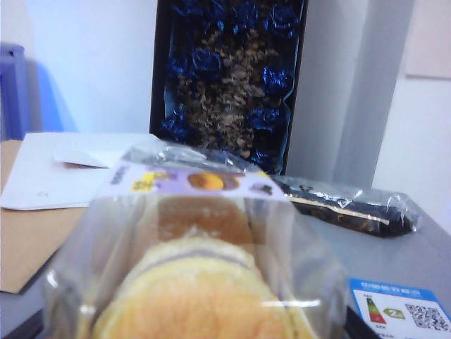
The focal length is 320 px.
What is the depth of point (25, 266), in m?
0.157
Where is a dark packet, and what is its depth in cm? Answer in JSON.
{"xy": [345, 208], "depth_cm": 23.7}
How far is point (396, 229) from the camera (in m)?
0.227
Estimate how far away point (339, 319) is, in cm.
8.3
